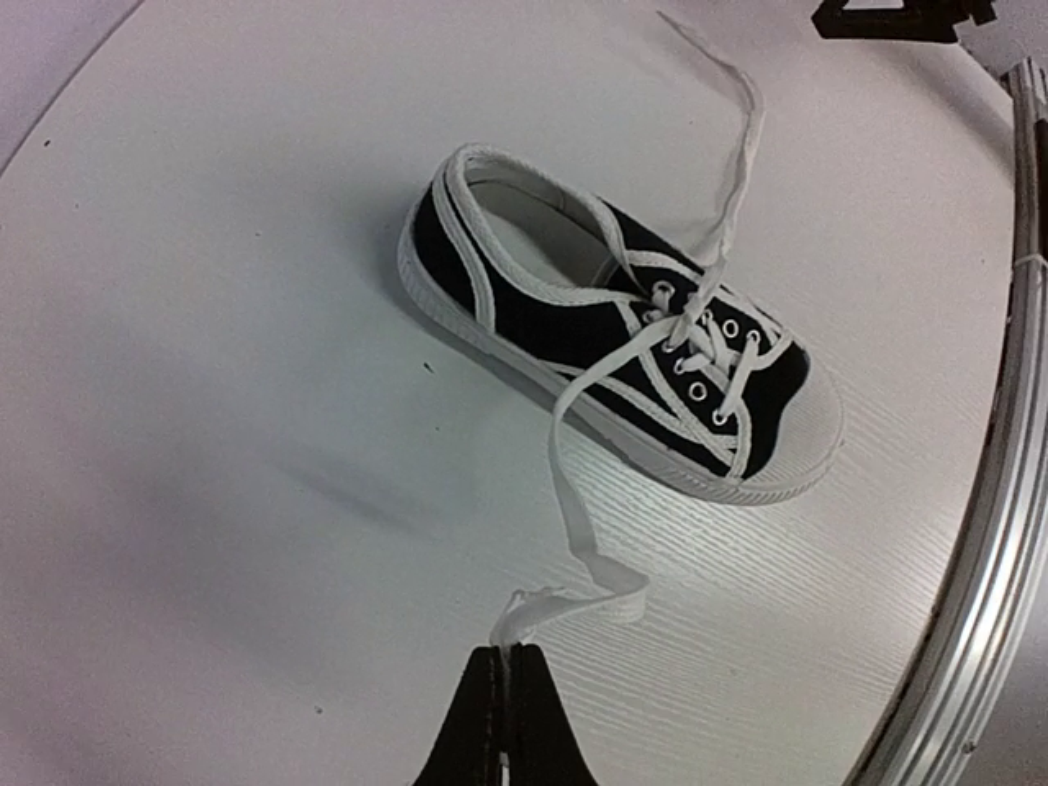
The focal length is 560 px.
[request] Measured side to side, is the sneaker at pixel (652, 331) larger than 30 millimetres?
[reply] yes
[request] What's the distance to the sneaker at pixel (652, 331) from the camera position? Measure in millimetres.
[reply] 219 millimetres
